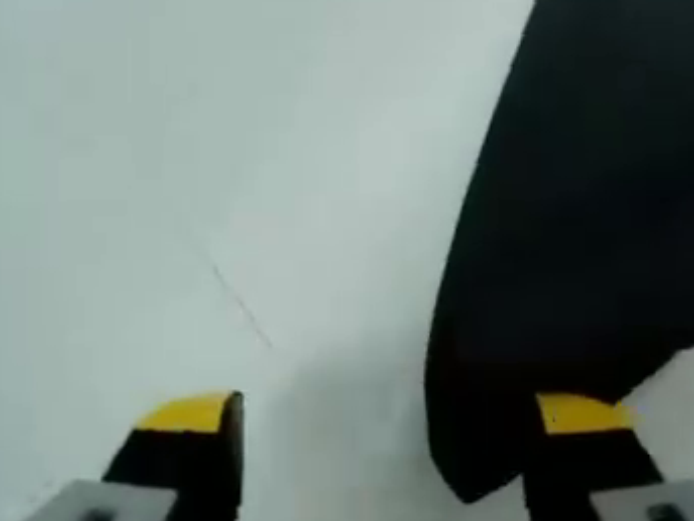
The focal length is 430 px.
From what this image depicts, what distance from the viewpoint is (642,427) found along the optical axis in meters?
0.117

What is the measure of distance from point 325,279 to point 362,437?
0.200 ft

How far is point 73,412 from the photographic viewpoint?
0.675ft

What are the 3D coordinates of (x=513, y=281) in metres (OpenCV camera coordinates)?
(0.054, 0.008, 0.131)

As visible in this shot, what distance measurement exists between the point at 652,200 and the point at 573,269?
0.124 ft

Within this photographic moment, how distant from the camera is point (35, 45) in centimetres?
23.8

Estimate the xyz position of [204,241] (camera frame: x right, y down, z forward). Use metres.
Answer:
(-0.062, -0.007, 0.177)

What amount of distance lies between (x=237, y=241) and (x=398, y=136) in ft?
0.254

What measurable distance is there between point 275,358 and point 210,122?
10.7 centimetres

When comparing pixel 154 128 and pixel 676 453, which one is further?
pixel 154 128

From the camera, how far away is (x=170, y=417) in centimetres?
10.2

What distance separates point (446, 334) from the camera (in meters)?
0.138

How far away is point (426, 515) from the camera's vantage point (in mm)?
140

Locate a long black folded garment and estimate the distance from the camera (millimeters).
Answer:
(642, 128), 117 millimeters

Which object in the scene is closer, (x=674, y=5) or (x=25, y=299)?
(x=674, y=5)

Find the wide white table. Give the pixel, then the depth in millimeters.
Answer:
[218,47], 181 millimeters

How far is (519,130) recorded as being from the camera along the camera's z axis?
135 millimetres

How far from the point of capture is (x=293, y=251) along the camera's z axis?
164 millimetres

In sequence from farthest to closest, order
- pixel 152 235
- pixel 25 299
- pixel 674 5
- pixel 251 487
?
pixel 25 299 > pixel 152 235 > pixel 251 487 > pixel 674 5
